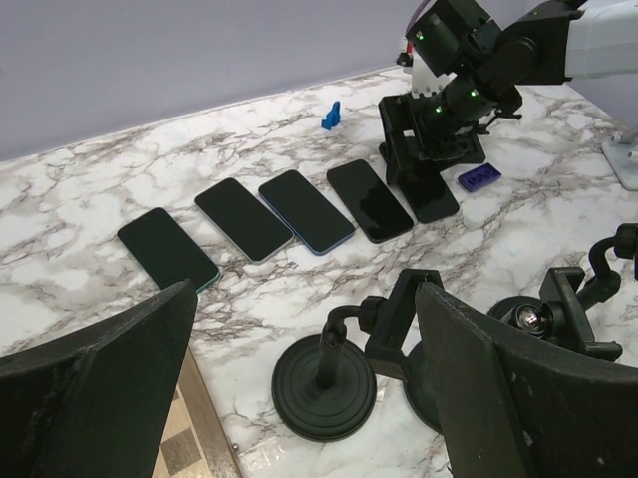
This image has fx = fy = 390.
Operator: A gripper sweeps horizontally across the image from the left edge to the right edge. Which does it pass first, the blue brick near 481,176 or the blue-edged phone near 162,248?
Robot: the blue-edged phone
Operator: If this photo were flipped upside down, would the blue brick near 481,176 appear below the blue-edged phone?
Robot: yes
Operator: To approach the blue brick near 481,176 from the side away from the blue-edged phone, do I come in from the left or right, in the camera view?
Robot: right
Operator: A caption banner slides in from one edge of the photo. From which edge, bottom or top, must it come to cover the blue brick near 481,176 before the blue-edged phone?
Robot: top
